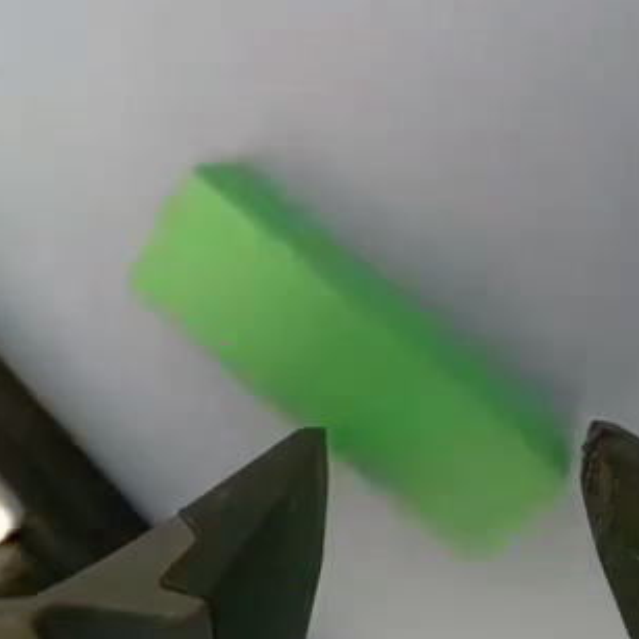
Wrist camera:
Query: Need depth of the green block at pixel (284, 304) from the camera. No need to be exact.
Result: 10 cm
Query: For a 1 cm opening, is the green block at pixel (284, 304) narrow enough?
Result: no
Query: How long is the green block at pixel (284, 304) in reality? No need to be exact.
Result: 7 cm
